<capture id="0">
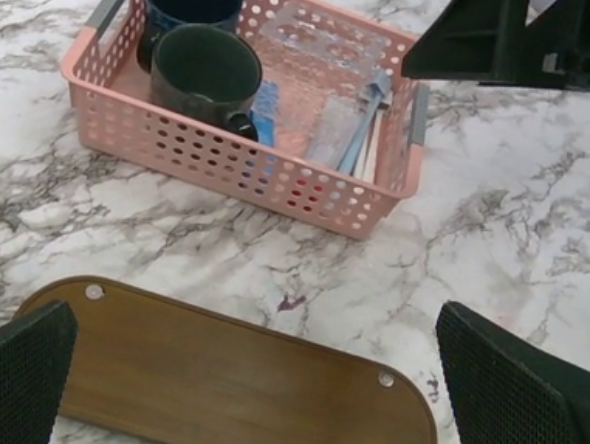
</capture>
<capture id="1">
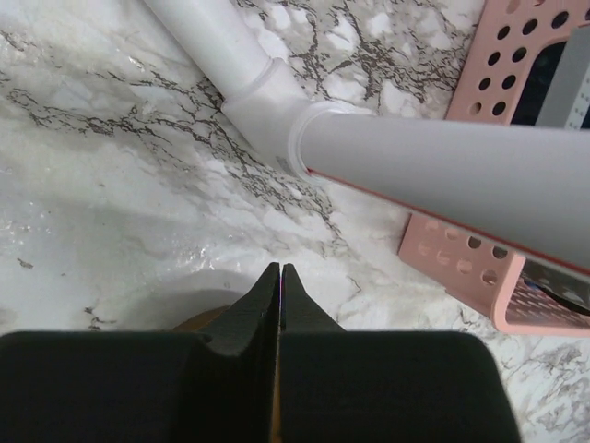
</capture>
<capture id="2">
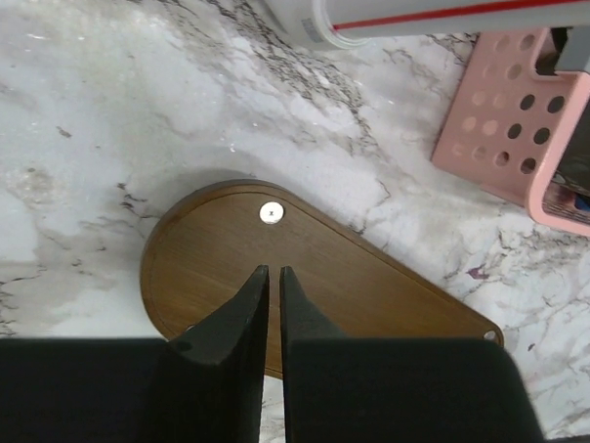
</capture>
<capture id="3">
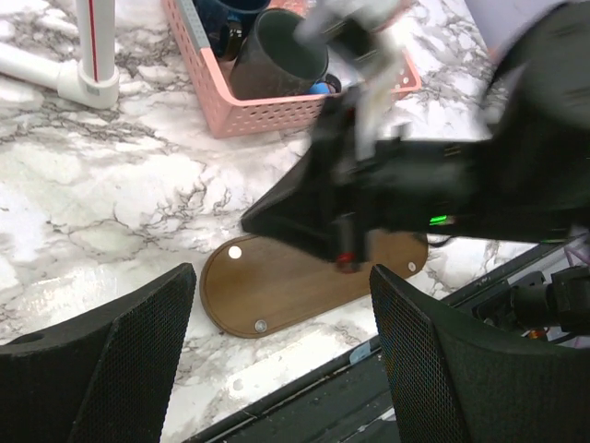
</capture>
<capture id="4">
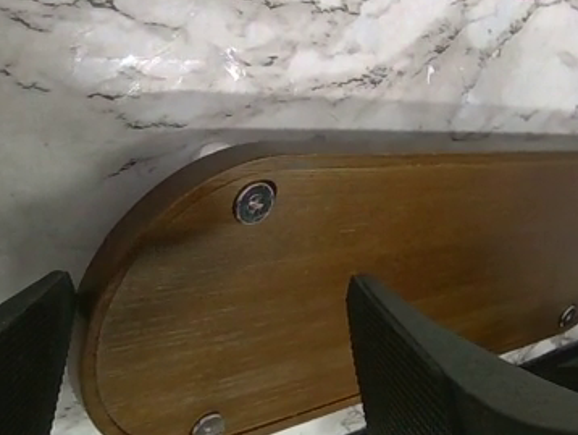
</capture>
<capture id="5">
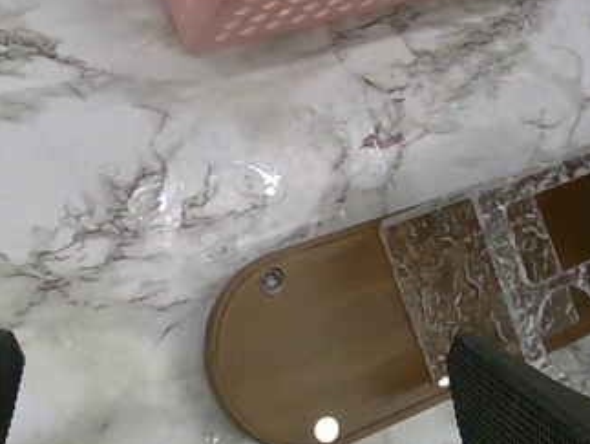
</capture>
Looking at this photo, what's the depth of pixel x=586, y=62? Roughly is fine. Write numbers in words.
forty-eight centimetres
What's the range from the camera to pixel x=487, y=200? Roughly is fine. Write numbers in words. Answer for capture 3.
eighteen centimetres
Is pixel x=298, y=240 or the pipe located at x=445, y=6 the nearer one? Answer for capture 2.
the pipe located at x=445, y=6
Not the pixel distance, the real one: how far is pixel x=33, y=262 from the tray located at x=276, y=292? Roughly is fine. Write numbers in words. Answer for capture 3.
twenty-two centimetres
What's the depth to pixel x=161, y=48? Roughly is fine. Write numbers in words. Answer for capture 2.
seventeen centimetres
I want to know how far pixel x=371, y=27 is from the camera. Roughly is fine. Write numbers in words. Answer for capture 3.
fifteen centimetres
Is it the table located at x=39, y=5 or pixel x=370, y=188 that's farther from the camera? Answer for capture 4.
pixel x=370, y=188
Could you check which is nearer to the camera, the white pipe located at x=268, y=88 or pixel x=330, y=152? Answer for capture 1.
pixel x=330, y=152
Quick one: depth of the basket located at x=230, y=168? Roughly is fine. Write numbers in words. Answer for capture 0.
fifty-one centimetres
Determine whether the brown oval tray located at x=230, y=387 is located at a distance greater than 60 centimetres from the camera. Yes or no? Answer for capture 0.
no
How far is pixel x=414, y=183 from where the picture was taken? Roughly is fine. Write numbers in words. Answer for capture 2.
twenty-five centimetres
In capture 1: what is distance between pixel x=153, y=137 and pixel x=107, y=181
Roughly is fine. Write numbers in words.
three centimetres
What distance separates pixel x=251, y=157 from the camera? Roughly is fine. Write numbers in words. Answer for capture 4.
sixteen centimetres
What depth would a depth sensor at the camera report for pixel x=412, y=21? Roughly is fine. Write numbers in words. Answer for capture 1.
twenty centimetres
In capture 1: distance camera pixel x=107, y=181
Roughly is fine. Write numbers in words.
sixteen centimetres
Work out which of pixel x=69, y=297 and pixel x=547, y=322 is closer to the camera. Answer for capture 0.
pixel x=69, y=297
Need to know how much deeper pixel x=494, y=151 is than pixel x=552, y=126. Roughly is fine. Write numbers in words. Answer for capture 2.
three centimetres
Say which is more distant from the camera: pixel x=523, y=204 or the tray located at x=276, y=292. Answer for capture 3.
the tray located at x=276, y=292
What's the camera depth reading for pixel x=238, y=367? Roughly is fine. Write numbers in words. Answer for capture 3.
thirty-five centimetres
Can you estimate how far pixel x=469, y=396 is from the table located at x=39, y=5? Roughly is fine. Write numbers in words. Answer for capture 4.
twelve centimetres
